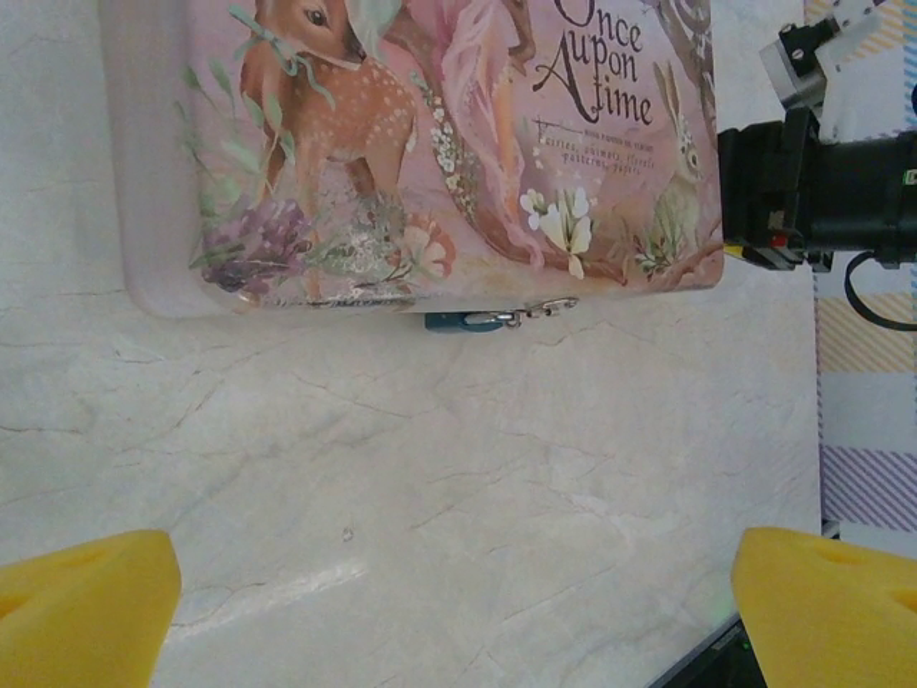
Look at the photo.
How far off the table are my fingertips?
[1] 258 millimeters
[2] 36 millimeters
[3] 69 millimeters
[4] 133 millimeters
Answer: [4]
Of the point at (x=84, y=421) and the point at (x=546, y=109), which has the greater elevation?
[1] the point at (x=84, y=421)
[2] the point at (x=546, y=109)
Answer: [2]
